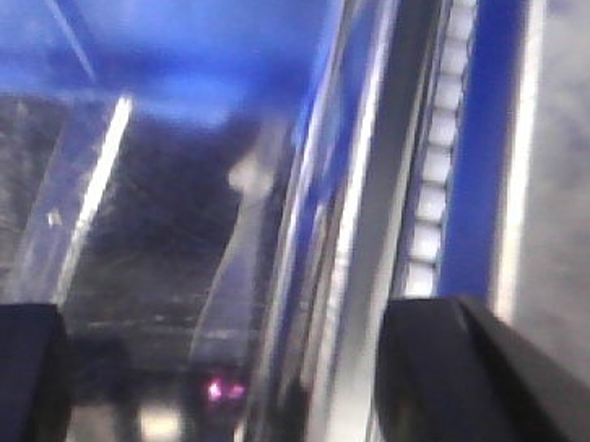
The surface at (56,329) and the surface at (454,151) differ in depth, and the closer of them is the surface at (56,329).
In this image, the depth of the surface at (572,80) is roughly twenty-one centimetres.
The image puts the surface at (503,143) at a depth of twenty-three centimetres.
